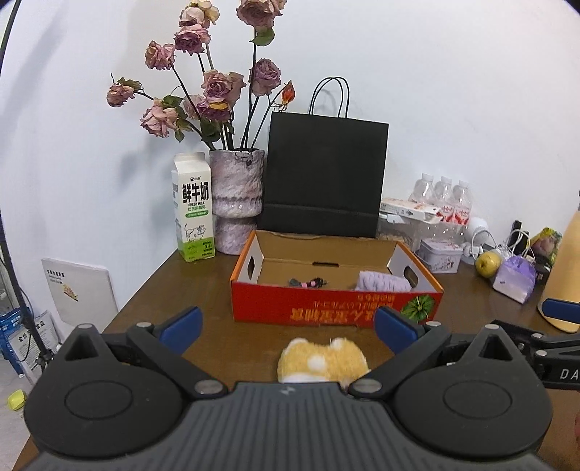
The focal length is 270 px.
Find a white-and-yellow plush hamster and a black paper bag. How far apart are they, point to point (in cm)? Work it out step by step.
White-and-yellow plush hamster: at (305, 362), depth ≈ 25.6 cm
Black paper bag: at (325, 164), depth ≈ 54.8 cm
Offset across the image ≈ 29.1 cm
Depth offset = 54.8 - 25.6 = 29.2 cm
Straight-line distance = √(offset across the image² + depth offset²) = √(29.1² + 29.2²) = 41.2 cm
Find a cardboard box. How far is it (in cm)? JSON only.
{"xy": [270, 259], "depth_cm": 60.1}
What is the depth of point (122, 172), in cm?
67.3
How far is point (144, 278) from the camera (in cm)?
79.6
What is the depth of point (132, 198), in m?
0.70
